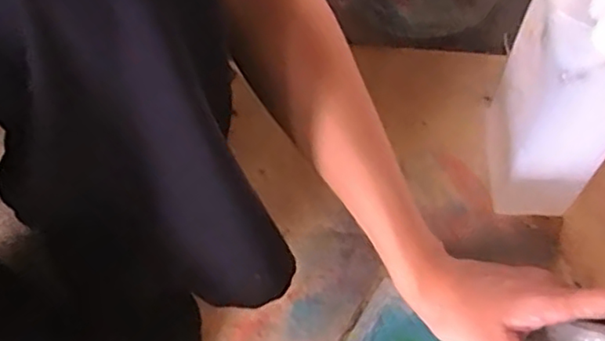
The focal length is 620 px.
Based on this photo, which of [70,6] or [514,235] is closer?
[70,6]

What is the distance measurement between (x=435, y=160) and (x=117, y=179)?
327 mm

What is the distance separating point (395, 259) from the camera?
0.372 m

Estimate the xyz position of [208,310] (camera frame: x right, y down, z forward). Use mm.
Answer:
(-71, 107, 494)

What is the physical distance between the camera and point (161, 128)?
0.850 feet

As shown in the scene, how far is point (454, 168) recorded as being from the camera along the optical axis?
21.06 inches

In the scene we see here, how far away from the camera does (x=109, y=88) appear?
237 millimetres

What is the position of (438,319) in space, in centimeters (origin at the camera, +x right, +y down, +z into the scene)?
(8.0, 8.7, 36.2)

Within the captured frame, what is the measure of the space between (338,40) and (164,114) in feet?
0.455

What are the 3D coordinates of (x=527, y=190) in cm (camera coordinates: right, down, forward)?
(19.0, 1.7, 50.9)

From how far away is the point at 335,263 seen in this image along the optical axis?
1.643ft

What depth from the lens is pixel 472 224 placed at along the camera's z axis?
508 millimetres

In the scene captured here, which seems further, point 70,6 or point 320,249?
point 320,249

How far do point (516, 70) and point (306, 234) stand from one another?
0.211 meters

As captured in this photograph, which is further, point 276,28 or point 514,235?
point 514,235

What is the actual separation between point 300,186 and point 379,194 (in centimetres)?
17.1

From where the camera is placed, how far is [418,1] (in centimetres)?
54.5

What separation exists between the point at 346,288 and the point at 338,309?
0.018 metres

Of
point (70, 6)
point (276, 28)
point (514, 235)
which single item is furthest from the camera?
point (514, 235)

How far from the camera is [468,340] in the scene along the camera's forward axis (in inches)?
13.70

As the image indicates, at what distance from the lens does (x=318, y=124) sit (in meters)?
0.356

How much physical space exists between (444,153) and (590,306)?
0.230 metres

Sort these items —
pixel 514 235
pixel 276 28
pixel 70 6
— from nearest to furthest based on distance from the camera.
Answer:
pixel 70 6 → pixel 276 28 → pixel 514 235
